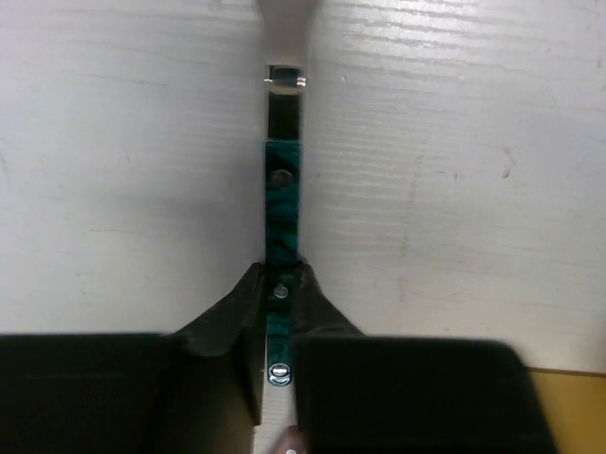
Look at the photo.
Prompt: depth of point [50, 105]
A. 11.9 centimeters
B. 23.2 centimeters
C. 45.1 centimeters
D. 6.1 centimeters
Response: A. 11.9 centimeters

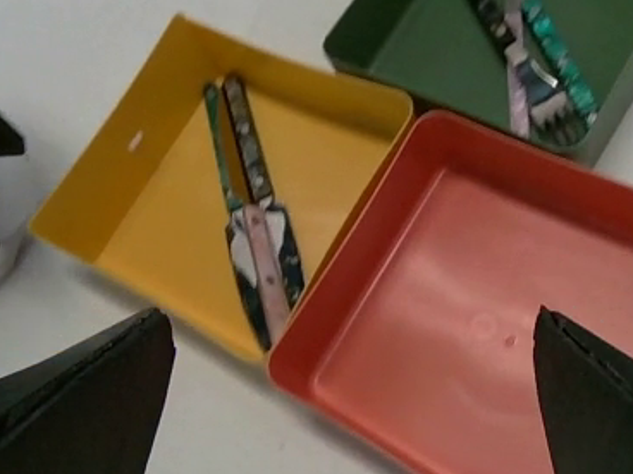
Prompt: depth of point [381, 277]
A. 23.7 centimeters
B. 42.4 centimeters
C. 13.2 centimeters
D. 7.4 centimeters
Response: B. 42.4 centimeters

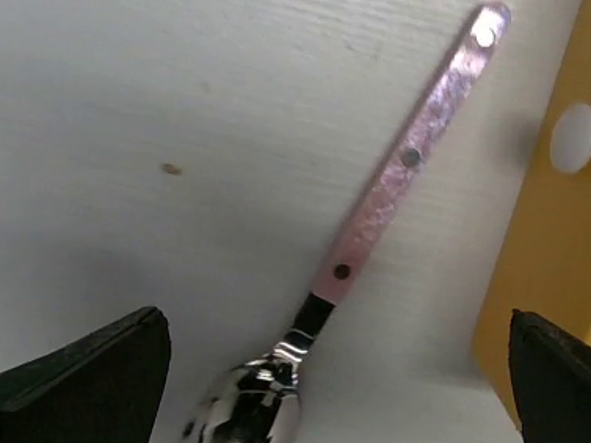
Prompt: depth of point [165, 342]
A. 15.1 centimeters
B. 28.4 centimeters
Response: A. 15.1 centimeters

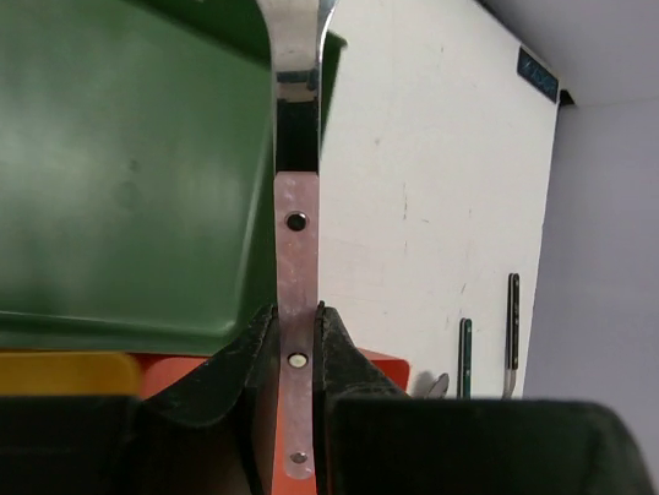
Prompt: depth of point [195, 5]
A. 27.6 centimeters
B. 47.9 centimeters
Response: A. 27.6 centimeters

